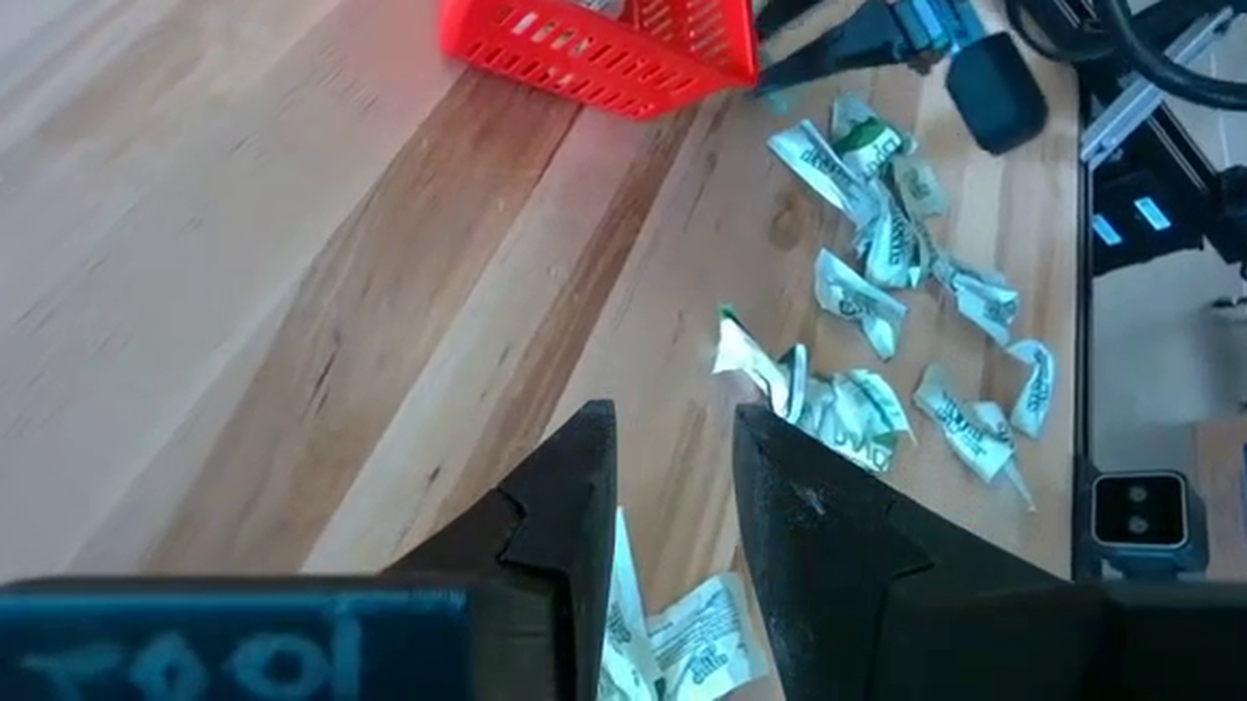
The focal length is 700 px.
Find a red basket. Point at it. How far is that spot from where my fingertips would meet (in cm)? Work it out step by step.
Where the fingertips would meet: pixel (684, 443), depth ≈ 11.0 cm
Red basket: pixel (637, 65), depth ≈ 24.1 cm
Forward = object depth − fingertip depth = 24.1 − 11.0 = 13.1 cm
Right of the fingertips ≈ -0.4 cm
Down from the fingertips ≈ -10.8 cm
Distance = √(forward² + right² + down²) = √(13.1² + (-0.4)² + (-10.8)²) = 17.0 cm
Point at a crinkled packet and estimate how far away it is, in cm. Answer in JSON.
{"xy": [852, 299], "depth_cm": 33.4}
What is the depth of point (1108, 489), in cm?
39.4
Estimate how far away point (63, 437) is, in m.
0.159
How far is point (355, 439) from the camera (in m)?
0.195
